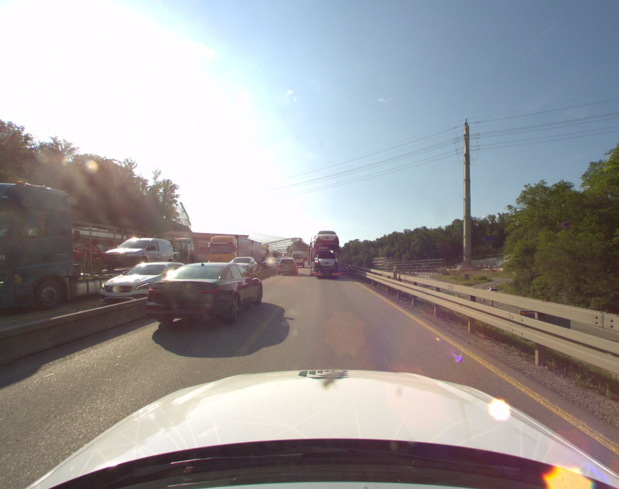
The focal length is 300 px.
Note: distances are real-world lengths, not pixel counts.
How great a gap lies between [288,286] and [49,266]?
972 cm

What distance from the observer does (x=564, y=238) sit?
141ft

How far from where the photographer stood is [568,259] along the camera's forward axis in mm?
39975

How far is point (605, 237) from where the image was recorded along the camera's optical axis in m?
47.8

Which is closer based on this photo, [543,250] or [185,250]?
[185,250]

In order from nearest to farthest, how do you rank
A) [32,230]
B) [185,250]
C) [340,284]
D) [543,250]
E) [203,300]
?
[203,300]
[32,230]
[340,284]
[185,250]
[543,250]

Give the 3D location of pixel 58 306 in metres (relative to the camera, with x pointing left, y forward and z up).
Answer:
(7.95, 9.80, -1.95)

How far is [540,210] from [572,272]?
23.3 metres

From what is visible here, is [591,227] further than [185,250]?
Yes

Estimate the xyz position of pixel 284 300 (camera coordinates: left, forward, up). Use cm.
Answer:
(88, 1102, -203)

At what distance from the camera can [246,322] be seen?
716 cm

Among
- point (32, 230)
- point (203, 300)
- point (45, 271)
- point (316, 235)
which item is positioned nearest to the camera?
point (203, 300)

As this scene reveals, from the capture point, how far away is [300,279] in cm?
2147

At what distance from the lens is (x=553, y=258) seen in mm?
39547

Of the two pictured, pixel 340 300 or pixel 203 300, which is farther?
pixel 340 300

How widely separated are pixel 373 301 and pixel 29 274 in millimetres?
10495

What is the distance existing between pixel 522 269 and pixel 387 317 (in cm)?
6075

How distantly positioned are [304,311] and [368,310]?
6.08ft

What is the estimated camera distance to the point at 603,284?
1378 inches

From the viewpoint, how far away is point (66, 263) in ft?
33.6

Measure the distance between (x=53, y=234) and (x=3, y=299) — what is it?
7.60 ft

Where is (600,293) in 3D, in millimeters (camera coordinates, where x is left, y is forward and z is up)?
(-35460, 35317, -5960)

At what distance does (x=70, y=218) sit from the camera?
10.4m
